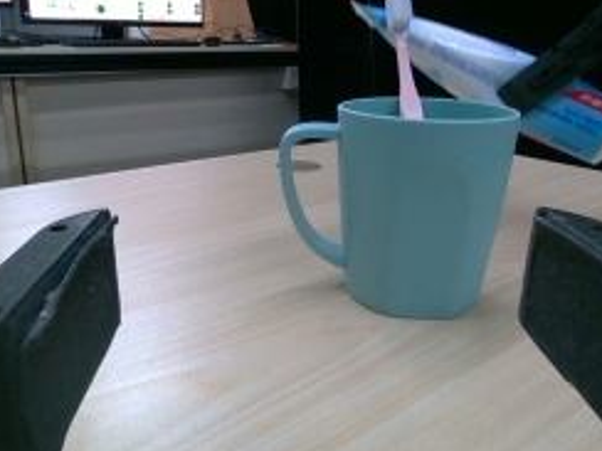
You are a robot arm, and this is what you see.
I need the width of the mug near (415, 210). A rough figure will do. Answer in a sentence.
To grasp the mug near (415, 210), the gripper must open about 11 centimetres.
The mug near (415, 210) is how far from the camera? A rough figure will do. Answer in a sentence.
The photo places the mug near (415, 210) at a depth of 24 centimetres.
